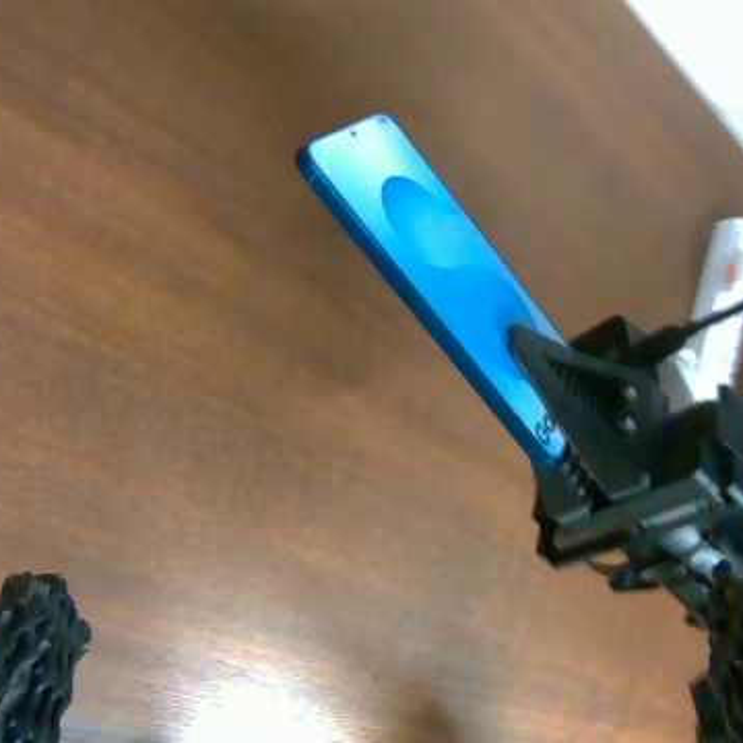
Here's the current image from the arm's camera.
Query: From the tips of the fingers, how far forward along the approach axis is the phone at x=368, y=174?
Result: About 8.0 in.
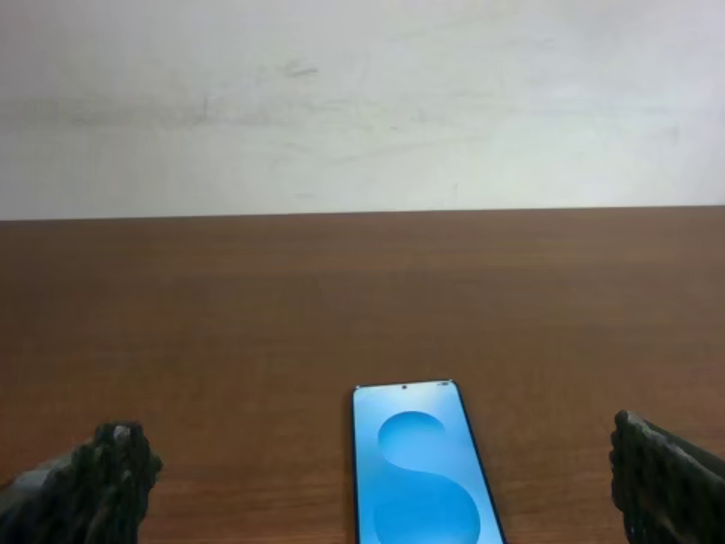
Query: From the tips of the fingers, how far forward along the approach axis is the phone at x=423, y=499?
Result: About 4.6 in.
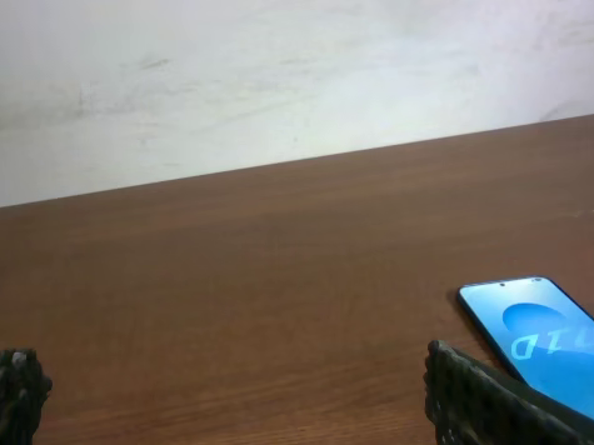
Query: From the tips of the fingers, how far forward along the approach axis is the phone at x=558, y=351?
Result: About 5.4 in.
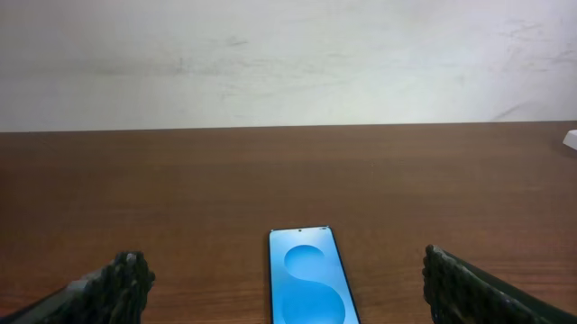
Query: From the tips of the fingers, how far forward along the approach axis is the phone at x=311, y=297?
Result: About 4.6 in.
